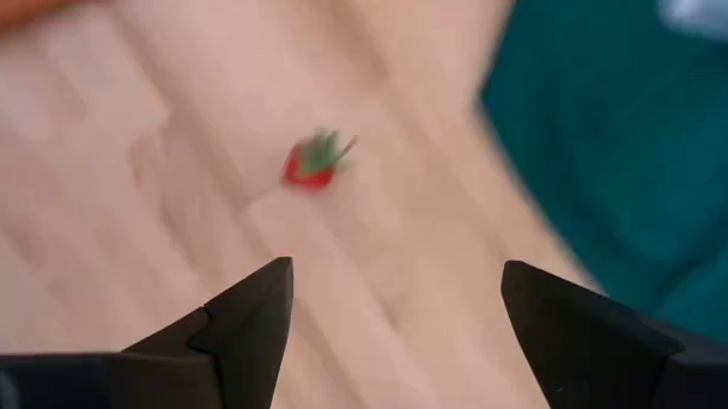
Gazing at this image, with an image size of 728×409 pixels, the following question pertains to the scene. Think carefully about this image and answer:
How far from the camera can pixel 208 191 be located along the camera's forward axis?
0.857ft

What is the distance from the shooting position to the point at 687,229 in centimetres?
26.6

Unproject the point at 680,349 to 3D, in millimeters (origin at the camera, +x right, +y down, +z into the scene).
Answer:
(50, 23, 62)

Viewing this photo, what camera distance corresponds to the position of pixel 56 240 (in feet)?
0.849

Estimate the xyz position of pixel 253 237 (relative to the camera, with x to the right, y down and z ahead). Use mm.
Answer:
(-75, 22, 262)

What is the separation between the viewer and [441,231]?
0.873 feet

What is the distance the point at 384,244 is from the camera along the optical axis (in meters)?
0.265

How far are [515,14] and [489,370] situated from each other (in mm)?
239

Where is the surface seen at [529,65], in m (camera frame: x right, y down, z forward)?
(0.108, -0.091, 0.256)

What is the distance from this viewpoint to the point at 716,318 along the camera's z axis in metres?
0.263

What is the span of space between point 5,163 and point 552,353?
1.107 ft

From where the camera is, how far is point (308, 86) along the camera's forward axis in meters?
0.262

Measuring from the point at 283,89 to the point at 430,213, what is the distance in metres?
0.130

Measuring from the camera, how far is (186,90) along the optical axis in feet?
0.853

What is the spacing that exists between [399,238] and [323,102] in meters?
0.105

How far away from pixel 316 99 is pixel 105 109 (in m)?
0.142

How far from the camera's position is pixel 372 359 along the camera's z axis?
10.49 inches

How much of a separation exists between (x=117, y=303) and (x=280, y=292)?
0.756ft
